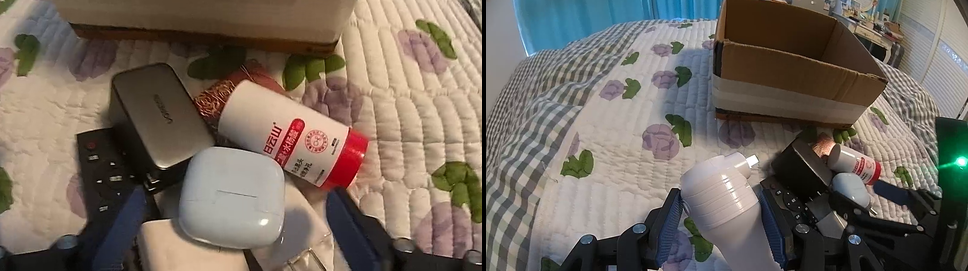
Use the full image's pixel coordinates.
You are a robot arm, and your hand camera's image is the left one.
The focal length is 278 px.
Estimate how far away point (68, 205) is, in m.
0.140
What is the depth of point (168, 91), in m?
0.151
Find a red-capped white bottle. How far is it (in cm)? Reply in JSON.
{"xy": [291, 143], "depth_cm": 12.7}
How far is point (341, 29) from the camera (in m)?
0.152
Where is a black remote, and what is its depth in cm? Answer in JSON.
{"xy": [102, 170], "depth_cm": 14.5}
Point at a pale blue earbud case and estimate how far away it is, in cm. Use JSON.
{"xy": [232, 197], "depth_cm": 11.3}
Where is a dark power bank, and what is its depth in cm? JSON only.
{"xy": [160, 125], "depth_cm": 13.7}
